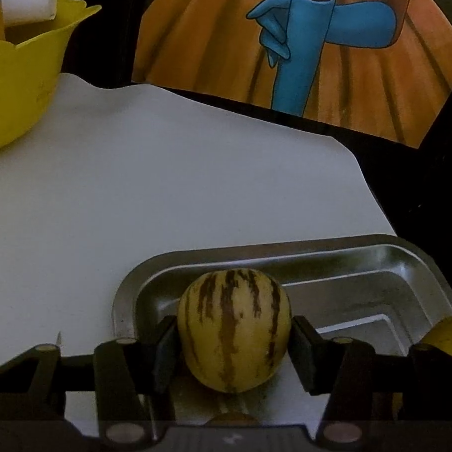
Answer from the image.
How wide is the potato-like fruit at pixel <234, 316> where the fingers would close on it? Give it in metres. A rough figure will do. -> 0.04
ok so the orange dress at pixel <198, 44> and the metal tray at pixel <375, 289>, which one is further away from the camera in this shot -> orange dress
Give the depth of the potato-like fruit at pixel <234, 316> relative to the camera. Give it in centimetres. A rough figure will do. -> 13
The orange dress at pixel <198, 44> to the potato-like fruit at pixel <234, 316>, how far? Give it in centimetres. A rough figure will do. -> 52
